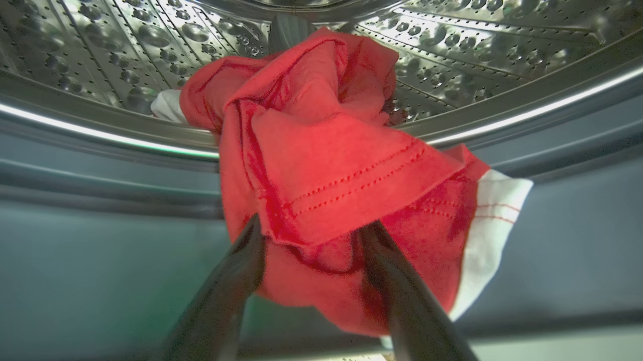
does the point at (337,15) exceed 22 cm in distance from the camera Yep.
